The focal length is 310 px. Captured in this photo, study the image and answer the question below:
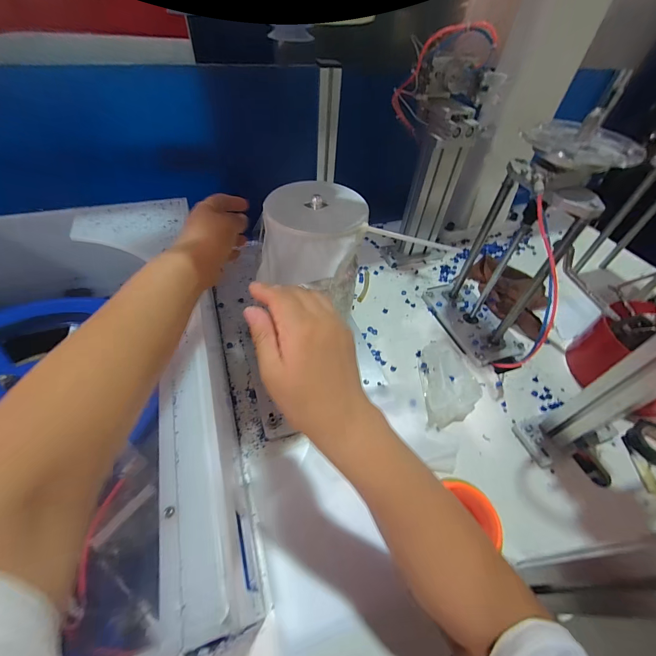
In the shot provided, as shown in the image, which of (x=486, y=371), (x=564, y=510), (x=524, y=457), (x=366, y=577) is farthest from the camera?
(x=486, y=371)

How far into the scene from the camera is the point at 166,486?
0.241 metres

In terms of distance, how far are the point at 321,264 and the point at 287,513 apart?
310 millimetres

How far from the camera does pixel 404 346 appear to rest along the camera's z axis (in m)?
0.587

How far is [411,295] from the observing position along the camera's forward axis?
0.679 meters

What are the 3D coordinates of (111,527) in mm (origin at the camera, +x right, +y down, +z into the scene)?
(-198, 183, 287)

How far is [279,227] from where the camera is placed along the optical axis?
30.3 cm

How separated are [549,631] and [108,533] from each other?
0.357 m

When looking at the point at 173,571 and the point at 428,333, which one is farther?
the point at 428,333

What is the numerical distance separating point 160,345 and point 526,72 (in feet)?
2.558

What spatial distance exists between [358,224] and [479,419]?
376mm

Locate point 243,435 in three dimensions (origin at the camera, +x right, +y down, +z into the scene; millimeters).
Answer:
(-124, 158, 461)

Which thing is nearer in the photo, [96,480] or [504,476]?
[96,480]

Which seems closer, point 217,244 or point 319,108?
point 217,244

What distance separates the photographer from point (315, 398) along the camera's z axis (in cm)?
21.4

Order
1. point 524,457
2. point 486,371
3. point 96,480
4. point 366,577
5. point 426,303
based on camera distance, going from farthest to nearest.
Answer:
point 426,303
point 486,371
point 524,457
point 366,577
point 96,480

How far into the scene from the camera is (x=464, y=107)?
0.542 meters

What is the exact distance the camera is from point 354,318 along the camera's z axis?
2.025ft

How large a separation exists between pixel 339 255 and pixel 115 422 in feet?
0.726

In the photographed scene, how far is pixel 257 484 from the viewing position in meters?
0.415

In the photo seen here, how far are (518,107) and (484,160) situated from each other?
105mm

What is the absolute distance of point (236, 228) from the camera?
0.358 m

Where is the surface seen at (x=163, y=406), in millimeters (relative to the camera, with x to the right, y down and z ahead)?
(-149, 71, 284)
